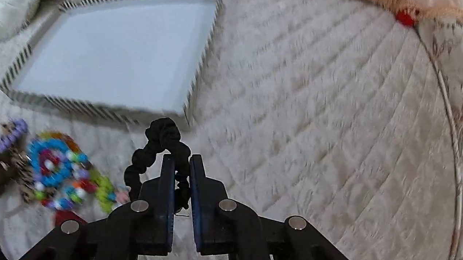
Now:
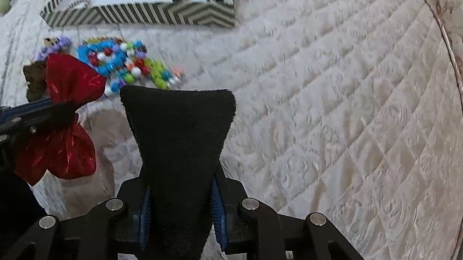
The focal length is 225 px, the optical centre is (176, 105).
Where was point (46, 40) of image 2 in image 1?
[2, 125]
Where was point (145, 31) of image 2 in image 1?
[95, 129]
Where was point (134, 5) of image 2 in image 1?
[80, 103]
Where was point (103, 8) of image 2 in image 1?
[51, 99]
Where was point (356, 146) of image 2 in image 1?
out of view
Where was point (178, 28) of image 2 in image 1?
[129, 129]
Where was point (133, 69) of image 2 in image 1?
[78, 190]
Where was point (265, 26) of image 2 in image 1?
[227, 127]
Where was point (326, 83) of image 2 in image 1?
[291, 204]
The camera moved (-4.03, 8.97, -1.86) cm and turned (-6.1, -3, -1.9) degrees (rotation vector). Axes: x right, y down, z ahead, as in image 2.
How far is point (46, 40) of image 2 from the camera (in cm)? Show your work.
Same point in image 1: (2, 125)
Lens distortion: too large to triangulate
Depth by eye ~ 27.9 cm
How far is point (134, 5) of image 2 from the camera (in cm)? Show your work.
Same point in image 1: (80, 103)
Lens distortion: too large to triangulate
Depth by eye ~ 24.5 cm
